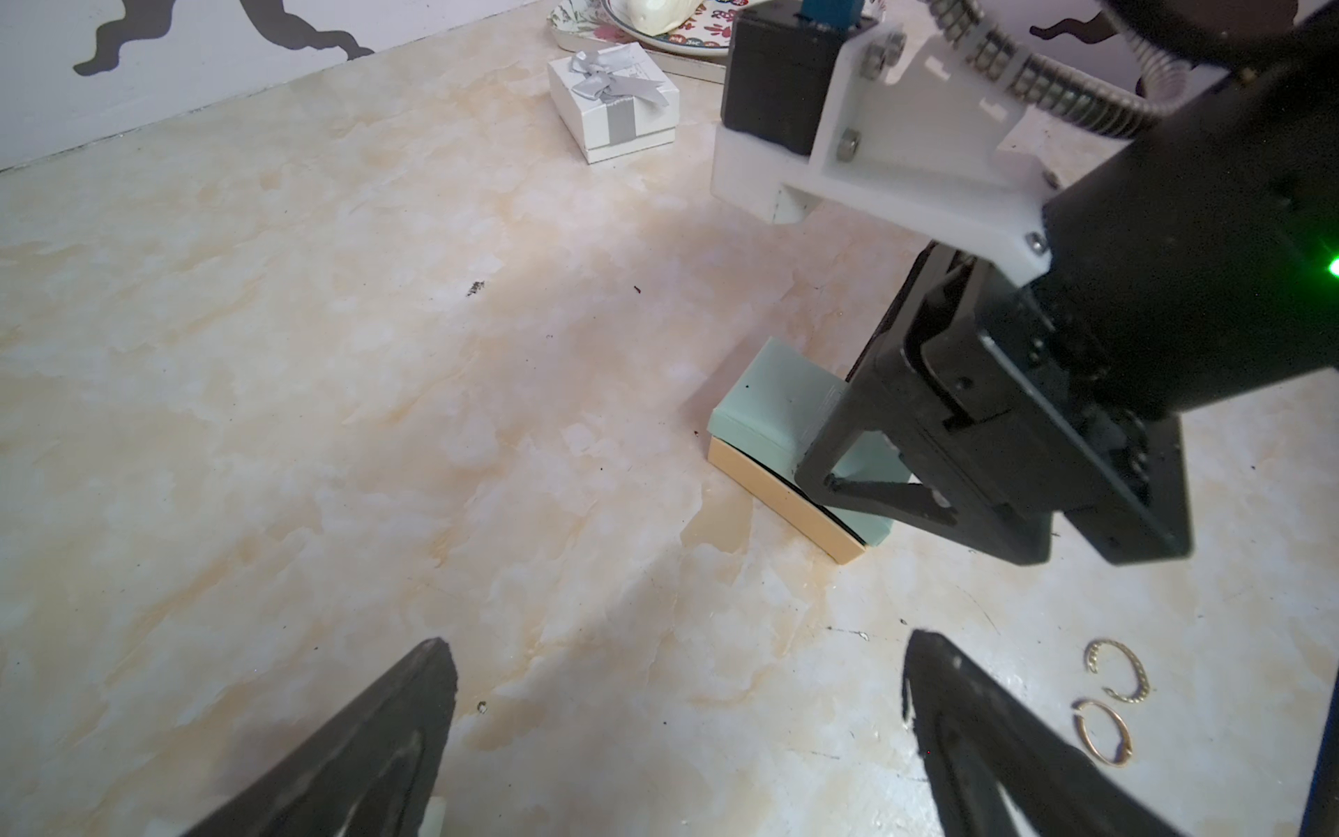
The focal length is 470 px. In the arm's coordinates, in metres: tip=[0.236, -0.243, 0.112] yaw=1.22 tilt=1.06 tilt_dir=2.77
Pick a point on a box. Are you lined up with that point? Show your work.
Box: pixel (616, 123)
Spot straight below the gripper: (667, 697)
Error right in the image ≈ -0.040 m
Error up in the image ≈ 0.326 m
Image right, in the arm's axes = (cos(yaw), sin(yaw)) = (cos(1.22), sin(1.22)) = (0.344, 0.939)
Image up, in the arm's axes = (-sin(yaw), cos(yaw)) = (-0.939, 0.344)
Move = error right × image right + error up × image up = -0.040 × (0.344, 0.939) + 0.326 × (-0.939, 0.344) = (-0.320, 0.075) m
Goal = tip + move = (0.236, -0.243) + (-0.320, 0.075) = (-0.084, -0.168) m
Length of the move = √((-0.320)² + 0.075²) = 0.329 m
Lined up (within 0.02 m)? 0.329 ≥ 0.02, so no
